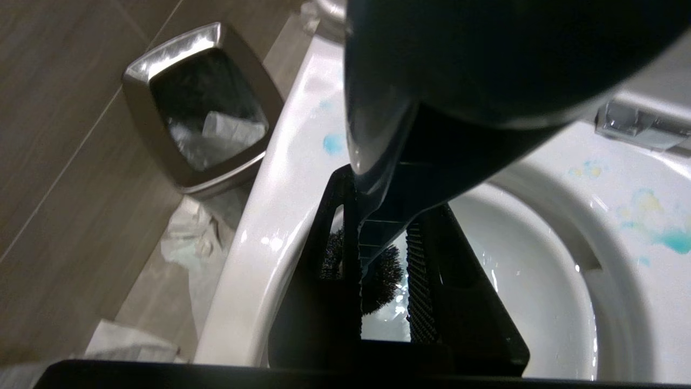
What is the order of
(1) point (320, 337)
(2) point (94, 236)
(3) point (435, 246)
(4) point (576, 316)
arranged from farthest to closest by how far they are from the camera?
1. (2) point (94, 236)
2. (4) point (576, 316)
3. (3) point (435, 246)
4. (1) point (320, 337)

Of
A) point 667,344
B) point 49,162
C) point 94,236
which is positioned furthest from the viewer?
point 94,236

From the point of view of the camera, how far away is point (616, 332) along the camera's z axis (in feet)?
0.936

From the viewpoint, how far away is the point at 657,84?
23.8 centimetres

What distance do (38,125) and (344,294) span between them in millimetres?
505

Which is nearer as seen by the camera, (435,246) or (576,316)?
(435,246)

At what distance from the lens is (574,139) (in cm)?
29.0

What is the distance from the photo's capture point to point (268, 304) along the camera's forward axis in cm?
26.4

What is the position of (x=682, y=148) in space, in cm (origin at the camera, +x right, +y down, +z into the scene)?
(27.6, -3.5, 27.9)

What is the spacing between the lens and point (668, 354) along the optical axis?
0.245m

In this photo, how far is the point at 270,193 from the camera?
0.940 ft

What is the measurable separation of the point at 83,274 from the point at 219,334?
45.1cm

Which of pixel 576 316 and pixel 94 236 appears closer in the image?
pixel 576 316

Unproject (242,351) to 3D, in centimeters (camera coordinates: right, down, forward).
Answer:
(-7.6, 11.7, 25.2)

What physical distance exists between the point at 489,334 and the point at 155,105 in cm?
50.6

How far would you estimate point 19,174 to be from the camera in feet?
1.351

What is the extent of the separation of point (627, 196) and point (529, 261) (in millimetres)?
115

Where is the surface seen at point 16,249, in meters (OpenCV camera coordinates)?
(-0.423, 0.075, 0.441)

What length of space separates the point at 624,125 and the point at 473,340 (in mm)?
303

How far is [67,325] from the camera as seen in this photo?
565 mm

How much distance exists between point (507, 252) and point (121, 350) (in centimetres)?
68.7

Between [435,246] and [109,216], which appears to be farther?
[109,216]

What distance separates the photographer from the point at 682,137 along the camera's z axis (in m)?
0.269
